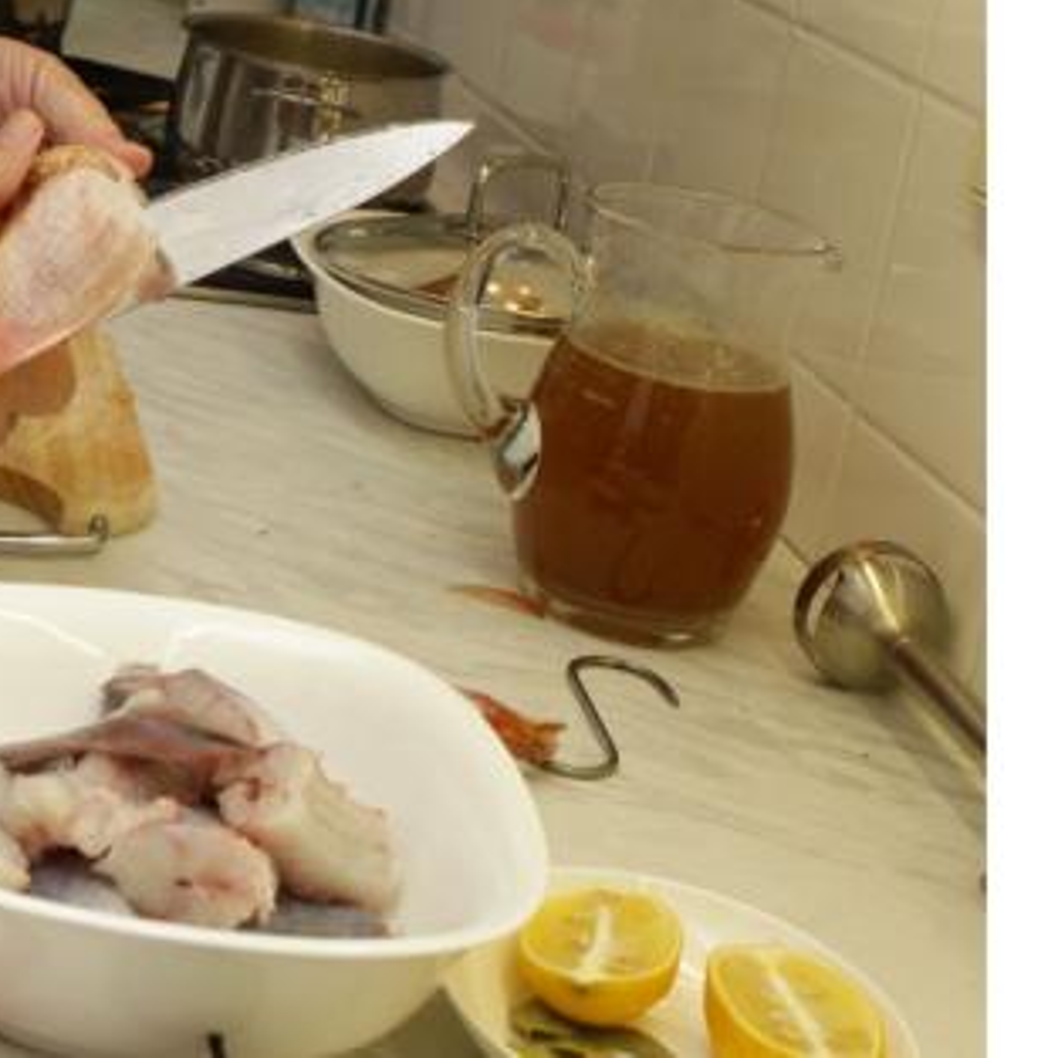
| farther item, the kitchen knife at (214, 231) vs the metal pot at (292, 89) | metal pot |
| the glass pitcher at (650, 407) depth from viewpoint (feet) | 6 |
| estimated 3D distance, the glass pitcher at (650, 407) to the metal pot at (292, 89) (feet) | 2 |
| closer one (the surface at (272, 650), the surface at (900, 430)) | surface at (272, 650) |
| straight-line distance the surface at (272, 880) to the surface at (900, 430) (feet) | 2 |
